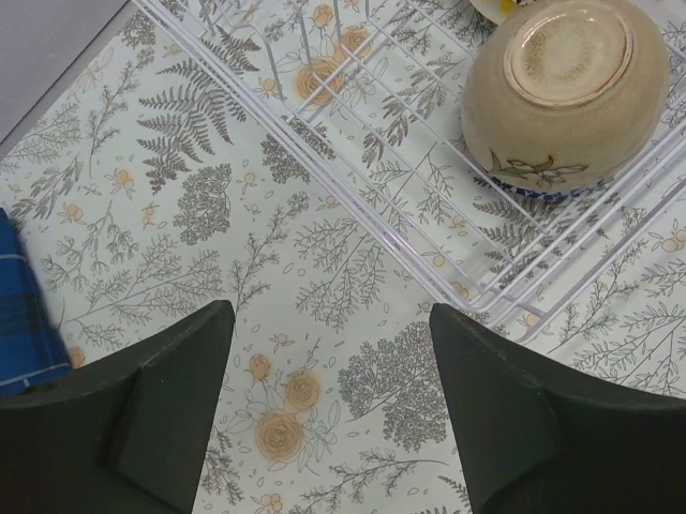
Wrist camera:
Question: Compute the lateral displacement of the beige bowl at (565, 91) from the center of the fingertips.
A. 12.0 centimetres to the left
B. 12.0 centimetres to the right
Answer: B

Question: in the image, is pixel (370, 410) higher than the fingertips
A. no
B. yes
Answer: A

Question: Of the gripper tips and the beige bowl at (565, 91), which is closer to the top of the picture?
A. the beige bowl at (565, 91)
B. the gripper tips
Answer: A

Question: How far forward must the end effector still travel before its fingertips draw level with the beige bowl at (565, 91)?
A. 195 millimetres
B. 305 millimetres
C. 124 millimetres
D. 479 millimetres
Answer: C

